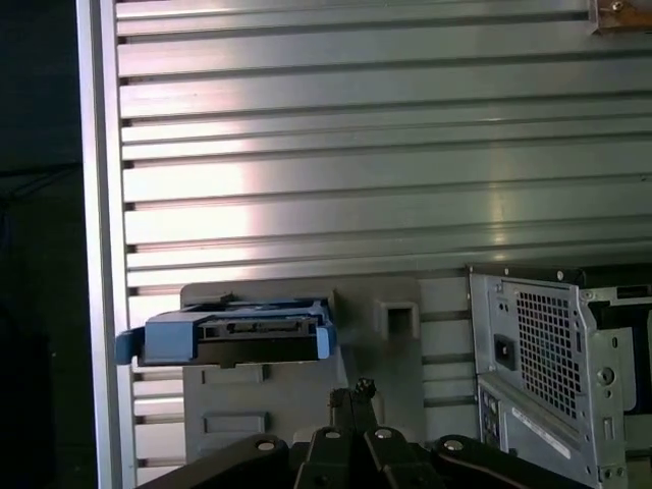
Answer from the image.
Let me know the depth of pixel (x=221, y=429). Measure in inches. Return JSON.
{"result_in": 14}
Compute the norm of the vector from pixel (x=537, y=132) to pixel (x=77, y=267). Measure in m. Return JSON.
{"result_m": 1.24}
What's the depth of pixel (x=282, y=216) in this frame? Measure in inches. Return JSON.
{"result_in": 15}
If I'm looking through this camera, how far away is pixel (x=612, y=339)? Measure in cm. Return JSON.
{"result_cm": 20}
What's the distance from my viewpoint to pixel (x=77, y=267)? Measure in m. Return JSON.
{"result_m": 1.18}
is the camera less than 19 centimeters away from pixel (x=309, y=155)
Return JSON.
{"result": false}
